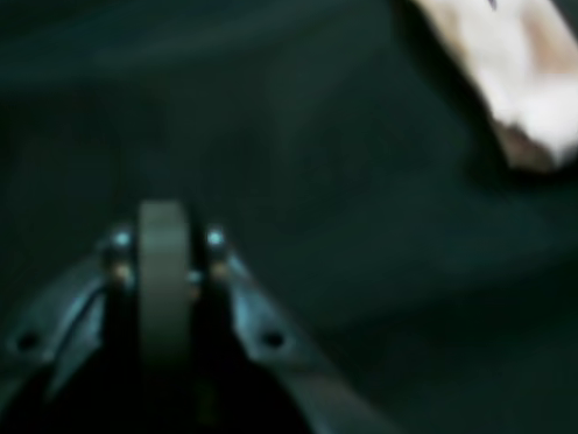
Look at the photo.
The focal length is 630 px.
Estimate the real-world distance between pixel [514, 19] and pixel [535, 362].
roughly 0.128 m
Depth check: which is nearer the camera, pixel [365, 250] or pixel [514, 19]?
That would be pixel [365, 250].
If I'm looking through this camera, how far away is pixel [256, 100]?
That's 0.253 m.
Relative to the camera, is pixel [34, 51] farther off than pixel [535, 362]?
yes
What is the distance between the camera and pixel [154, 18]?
Close to 0.283 m.
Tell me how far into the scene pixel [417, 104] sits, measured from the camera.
Depth: 0.248 m.
